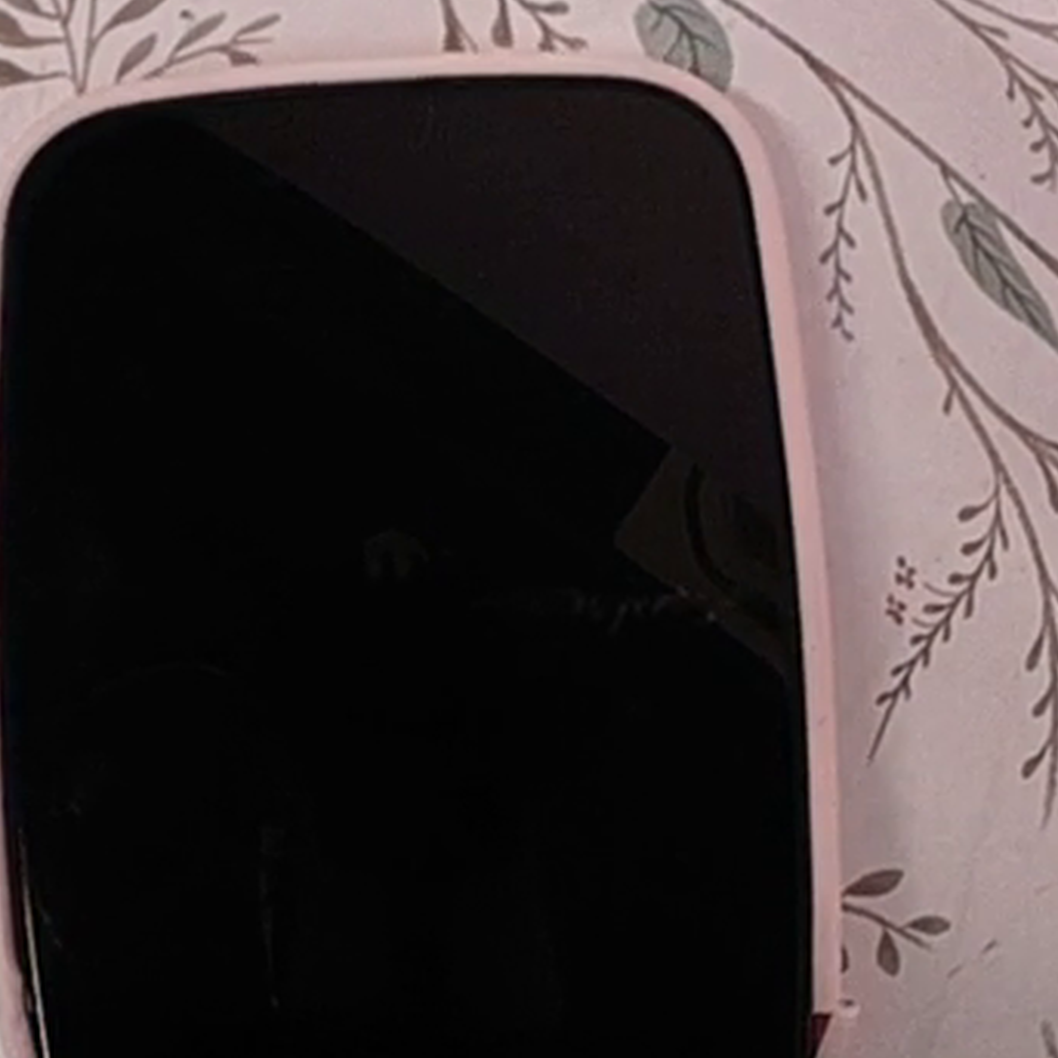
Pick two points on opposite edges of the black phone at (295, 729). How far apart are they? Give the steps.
Real span ≈ 7.1 cm
Opposite edges: (6, 734), (804, 721)
Span in the image = √((804 - 6)² + (734 - 721)²) = 798 px
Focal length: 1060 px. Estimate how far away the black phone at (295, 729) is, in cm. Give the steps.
Distance from the camera = focal length · real span / span in the image = 1060 · 7.1 / 798 = 9.4 cm
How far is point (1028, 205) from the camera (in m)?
0.098
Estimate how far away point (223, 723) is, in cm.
9.0
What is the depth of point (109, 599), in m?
0.091
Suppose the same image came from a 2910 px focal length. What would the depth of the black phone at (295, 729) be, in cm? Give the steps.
Distance from the camera = focal length · real span / span in the image = 2910 · 7.1 / 798 = 25.9 cm
